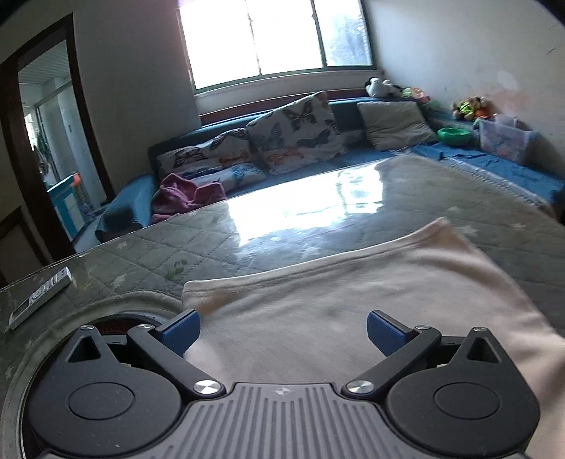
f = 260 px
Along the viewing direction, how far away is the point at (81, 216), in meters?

2.299 m

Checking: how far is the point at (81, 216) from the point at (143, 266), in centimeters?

291.9 cm

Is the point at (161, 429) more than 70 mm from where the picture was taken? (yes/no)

No

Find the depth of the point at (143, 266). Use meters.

0.310 m

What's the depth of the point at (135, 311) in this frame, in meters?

0.240 m

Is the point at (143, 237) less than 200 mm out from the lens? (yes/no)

No

